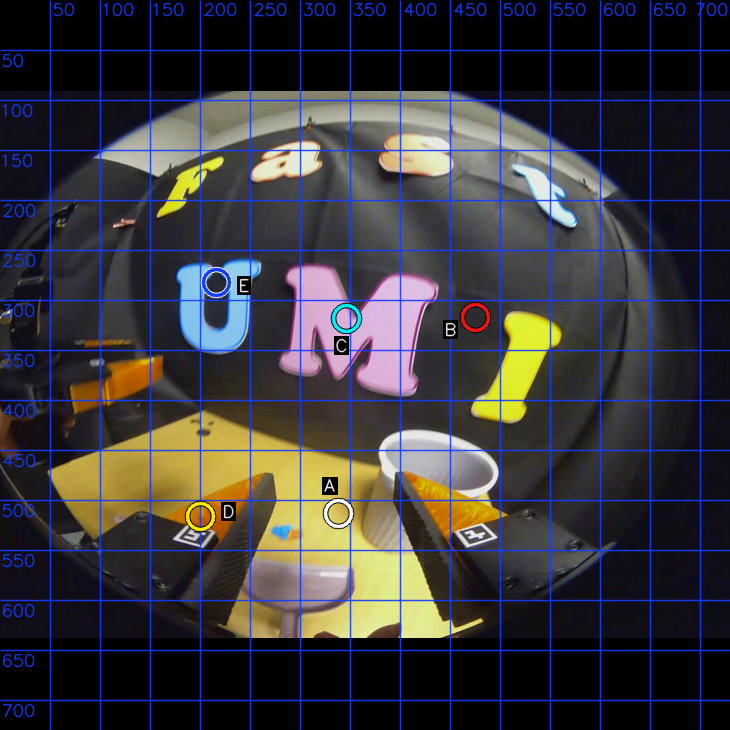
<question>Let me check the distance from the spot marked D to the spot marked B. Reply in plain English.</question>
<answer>The estimated distance from the spot marked B to the spot marked D is 59.1 cm.</answer>
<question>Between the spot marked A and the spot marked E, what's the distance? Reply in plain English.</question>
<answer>Between the spot marked A and the spot marked E, the distance is 77.7 cm.</answer>
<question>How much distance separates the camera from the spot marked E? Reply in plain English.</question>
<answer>The spot marked E appears at a camera distance of 58.1 cm.</answer>
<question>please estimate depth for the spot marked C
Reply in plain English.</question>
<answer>Looking through the camera, the spot marked C is about 57.5 cm away.</answer>
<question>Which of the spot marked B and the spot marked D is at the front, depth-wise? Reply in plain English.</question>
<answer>Comparing the spot marked B with the spot marked D, the nearer to the camera is the spot marked D.</answer>
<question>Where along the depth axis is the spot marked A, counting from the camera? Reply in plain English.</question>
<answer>The estimated depth of the spot marked A from the camera is 46.1 cm.</answer>
